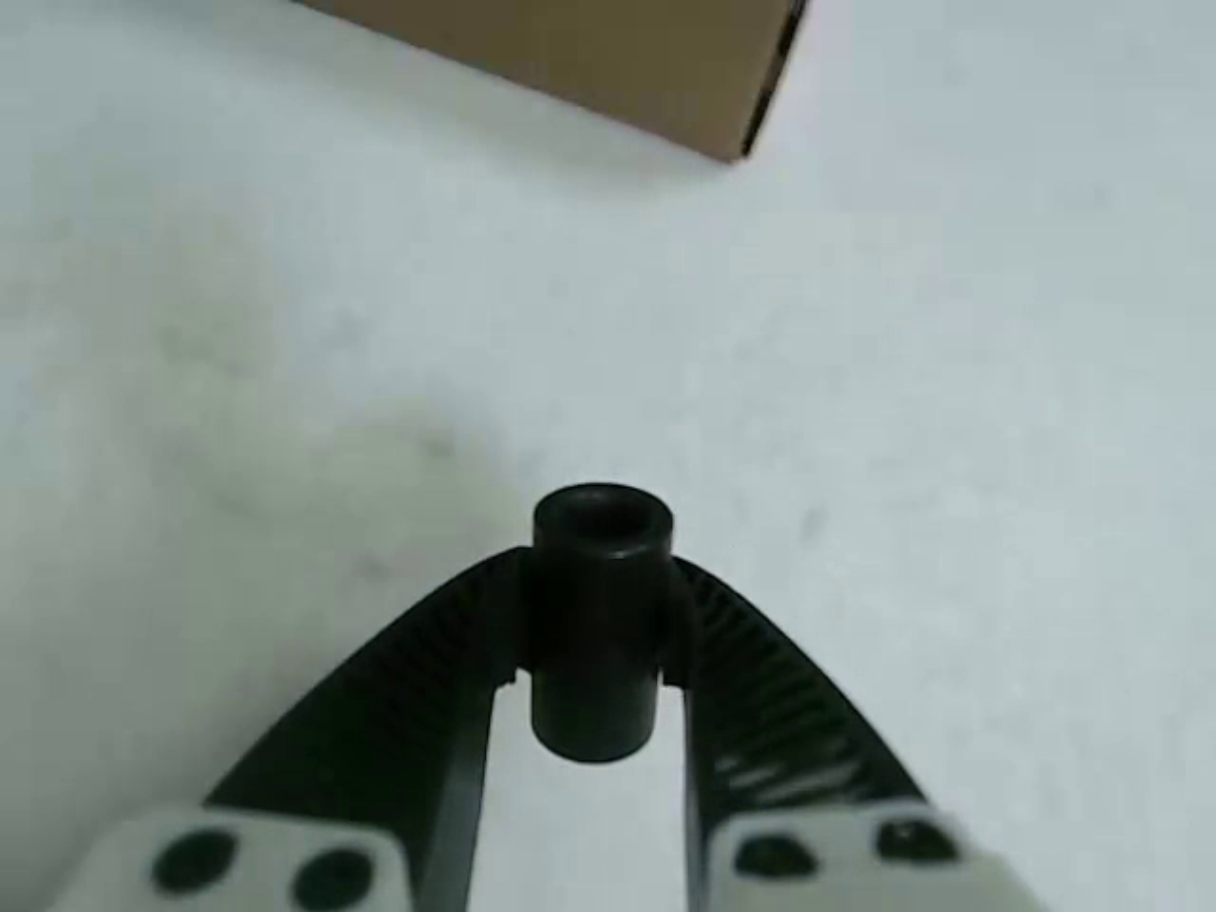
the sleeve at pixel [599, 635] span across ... 2.4 centimeters
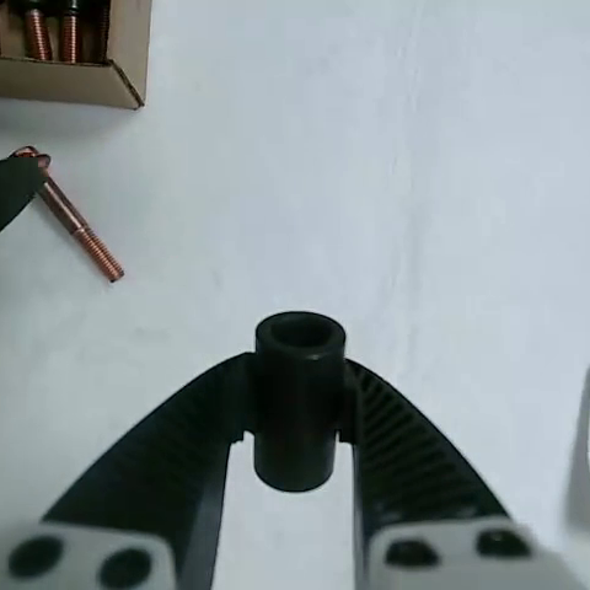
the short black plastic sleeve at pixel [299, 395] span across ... 2.0 centimeters
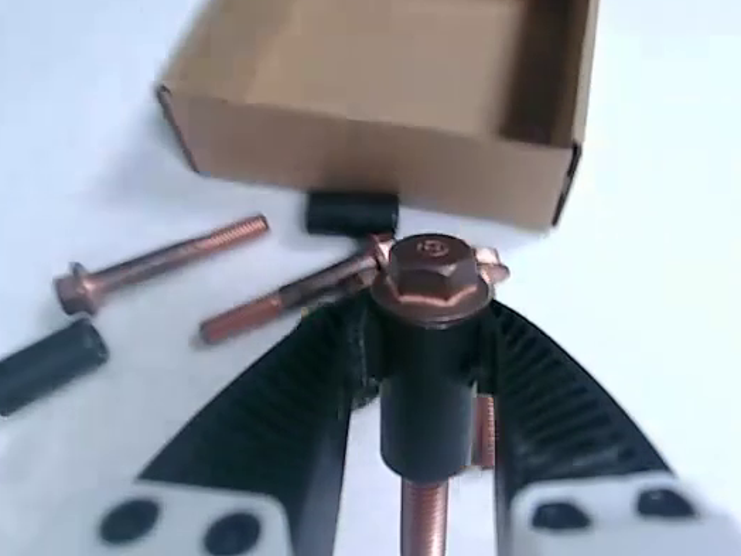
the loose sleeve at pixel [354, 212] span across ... 1.8 centimeters
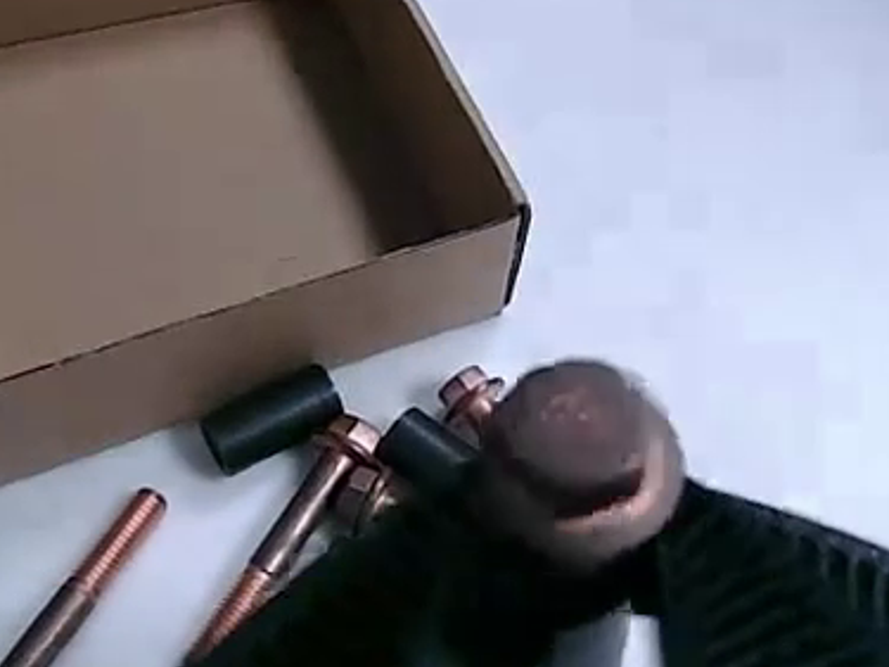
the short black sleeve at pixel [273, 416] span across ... 1.8 centimeters
